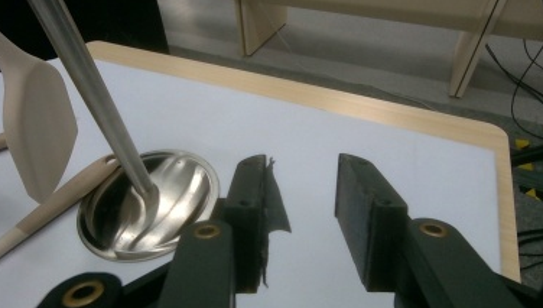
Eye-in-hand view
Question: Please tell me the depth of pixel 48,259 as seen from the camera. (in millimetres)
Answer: 288 millimetres

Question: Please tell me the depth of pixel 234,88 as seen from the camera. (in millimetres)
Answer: 509 millimetres

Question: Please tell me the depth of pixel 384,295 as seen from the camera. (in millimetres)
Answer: 253 millimetres

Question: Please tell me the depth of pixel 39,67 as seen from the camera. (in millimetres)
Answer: 237 millimetres

